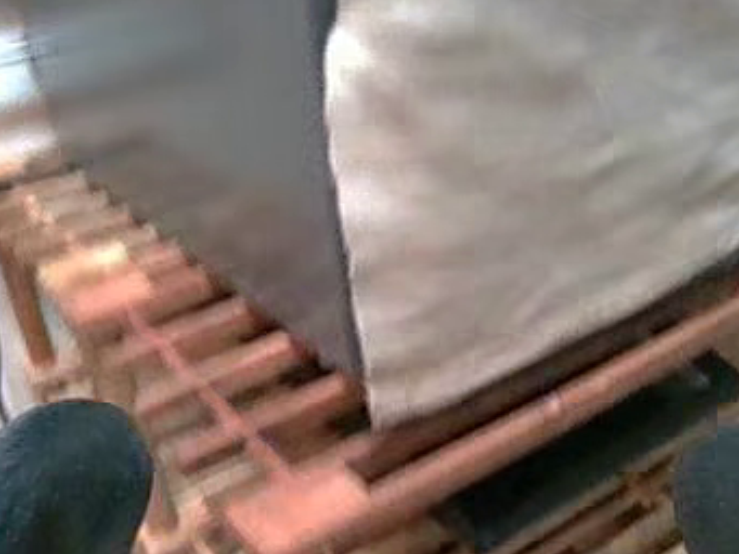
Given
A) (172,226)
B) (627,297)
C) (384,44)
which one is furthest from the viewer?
(172,226)

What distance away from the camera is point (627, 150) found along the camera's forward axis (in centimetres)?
35.5

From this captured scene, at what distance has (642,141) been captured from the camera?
35.9cm

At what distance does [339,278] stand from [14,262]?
0.413 meters

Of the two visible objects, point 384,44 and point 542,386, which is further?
point 542,386

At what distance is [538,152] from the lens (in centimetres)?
32.9

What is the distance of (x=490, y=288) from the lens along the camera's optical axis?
340 millimetres

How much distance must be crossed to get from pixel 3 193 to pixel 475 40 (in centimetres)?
45.9

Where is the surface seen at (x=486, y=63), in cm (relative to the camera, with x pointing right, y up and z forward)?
(3.9, 7.0, 30.4)

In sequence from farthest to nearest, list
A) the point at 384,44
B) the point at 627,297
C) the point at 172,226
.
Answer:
the point at 172,226 > the point at 627,297 > the point at 384,44

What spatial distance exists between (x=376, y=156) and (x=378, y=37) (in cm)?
3.8

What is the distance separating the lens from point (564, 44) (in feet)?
1.044

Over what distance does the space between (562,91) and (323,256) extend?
111 millimetres

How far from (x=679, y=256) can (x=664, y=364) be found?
0.054 meters

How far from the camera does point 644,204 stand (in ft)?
1.227

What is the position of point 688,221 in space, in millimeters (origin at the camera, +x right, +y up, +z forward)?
(140, 23, 396)

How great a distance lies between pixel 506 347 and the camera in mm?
355

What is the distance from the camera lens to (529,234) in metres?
0.342

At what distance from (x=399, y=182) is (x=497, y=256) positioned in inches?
2.11

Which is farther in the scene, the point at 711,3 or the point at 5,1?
the point at 5,1

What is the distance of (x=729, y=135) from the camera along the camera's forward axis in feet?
1.284

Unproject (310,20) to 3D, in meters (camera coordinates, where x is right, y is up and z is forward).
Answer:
(-0.020, 0.084, 0.303)

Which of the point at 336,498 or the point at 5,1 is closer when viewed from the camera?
the point at 336,498
